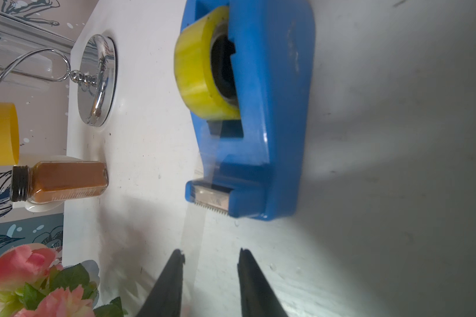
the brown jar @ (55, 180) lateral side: Left.
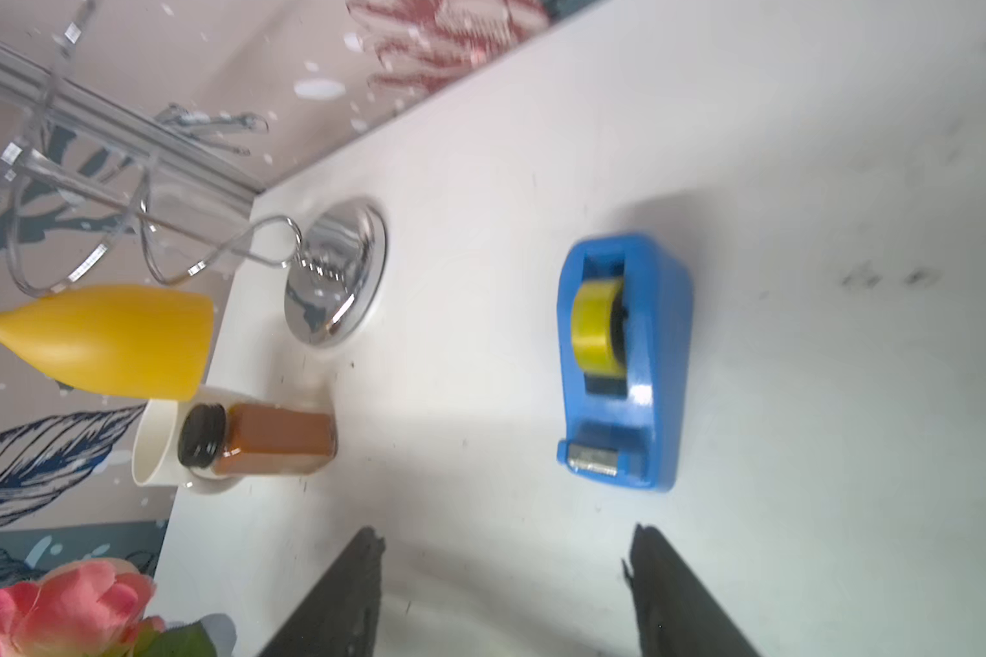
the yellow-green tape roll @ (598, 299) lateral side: Right.
